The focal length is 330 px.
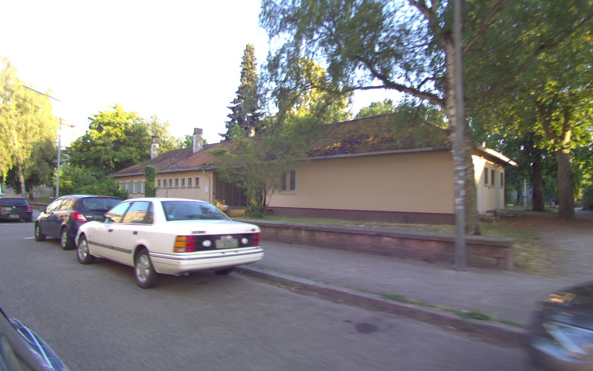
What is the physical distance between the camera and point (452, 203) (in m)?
13.6

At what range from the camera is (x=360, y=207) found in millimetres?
16434

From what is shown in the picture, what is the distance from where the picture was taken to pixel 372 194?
52.6 feet

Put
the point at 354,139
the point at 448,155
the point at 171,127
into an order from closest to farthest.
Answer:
the point at 448,155
the point at 354,139
the point at 171,127

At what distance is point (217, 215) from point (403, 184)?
36.5ft

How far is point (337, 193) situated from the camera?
17356 millimetres

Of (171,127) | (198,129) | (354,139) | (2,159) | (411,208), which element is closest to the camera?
(411,208)

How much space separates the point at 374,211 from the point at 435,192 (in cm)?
304

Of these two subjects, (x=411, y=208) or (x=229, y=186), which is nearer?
(x=411, y=208)

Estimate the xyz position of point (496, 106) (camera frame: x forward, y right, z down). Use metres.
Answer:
(8.54, 5.25, -2.02)

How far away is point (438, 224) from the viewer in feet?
45.8

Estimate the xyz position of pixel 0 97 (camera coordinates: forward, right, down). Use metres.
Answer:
(36.77, -33.24, -9.64)

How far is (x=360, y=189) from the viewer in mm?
16432

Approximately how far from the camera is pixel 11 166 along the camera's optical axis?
42.6 metres

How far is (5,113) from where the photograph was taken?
35537 millimetres

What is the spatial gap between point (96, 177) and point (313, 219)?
36.2 metres

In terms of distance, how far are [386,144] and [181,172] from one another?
18.8m

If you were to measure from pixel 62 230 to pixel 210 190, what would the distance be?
1608 centimetres

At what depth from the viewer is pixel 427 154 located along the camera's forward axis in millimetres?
14322

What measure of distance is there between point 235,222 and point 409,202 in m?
11.1

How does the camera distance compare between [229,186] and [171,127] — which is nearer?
[229,186]

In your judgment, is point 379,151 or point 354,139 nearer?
point 379,151

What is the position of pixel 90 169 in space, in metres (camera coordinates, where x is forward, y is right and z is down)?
(40.11, -25.22, -1.85)
